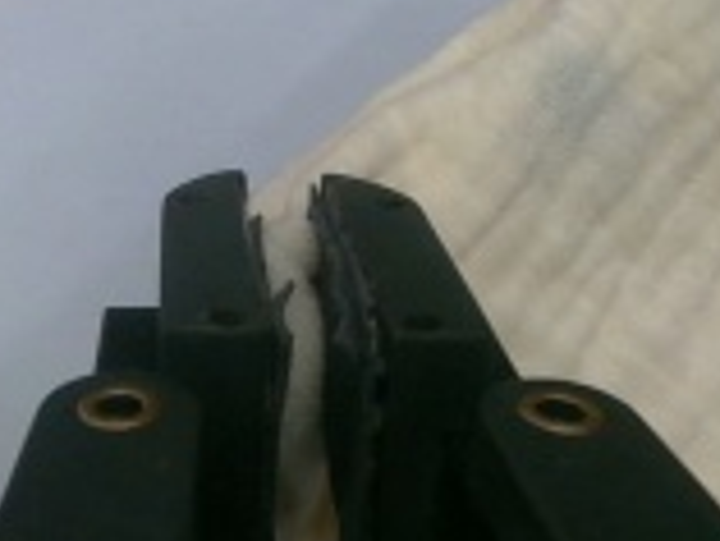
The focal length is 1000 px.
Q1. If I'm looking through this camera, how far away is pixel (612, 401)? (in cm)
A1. 8.0 centimetres.

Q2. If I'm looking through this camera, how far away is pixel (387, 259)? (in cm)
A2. 9.5 centimetres.

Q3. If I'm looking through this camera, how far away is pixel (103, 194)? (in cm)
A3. 30.1 centimetres.

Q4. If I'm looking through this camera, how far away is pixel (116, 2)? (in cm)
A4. 33.9 centimetres.

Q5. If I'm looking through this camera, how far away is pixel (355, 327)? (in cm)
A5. 9.1 centimetres.

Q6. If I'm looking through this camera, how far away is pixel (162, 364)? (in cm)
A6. 8.2 centimetres.

